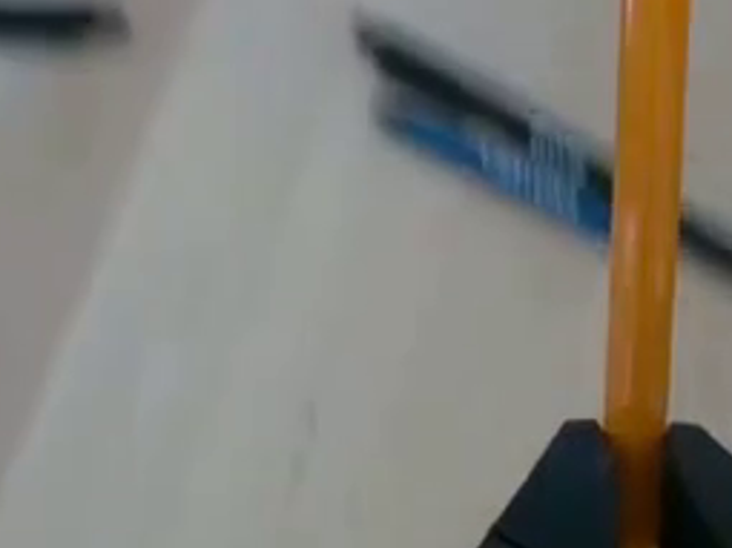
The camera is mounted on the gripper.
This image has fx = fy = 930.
In terms of distance from the camera, does point <644, 408> exceed point <521, 130>? -> No.
Compute the depth of point <495, 532> in camera coordinates. (in metres) -> Roughly 0.076 metres.
Compare point <475, 477> with point <159, 53>: which one is closer to the camera? -> Point <475, 477>.
Camera distance of point <242, 119>? (in metres) -> Roughly 0.289 metres.
Estimate the distance from the camera to point <202, 164>. (in metres) -> Roughly 0.286 metres.
Any idea how far point <644, 408> is from point <475, 477>? (in metres) -> Roughly 0.150 metres.
Determine the distance from point <521, 130> to point <495, 532>. (in metres) -> Roughly 0.207 metres.
what's the real distance point <202, 164> to point <159, 53>
(in metres) -> Roughly 0.041 metres.
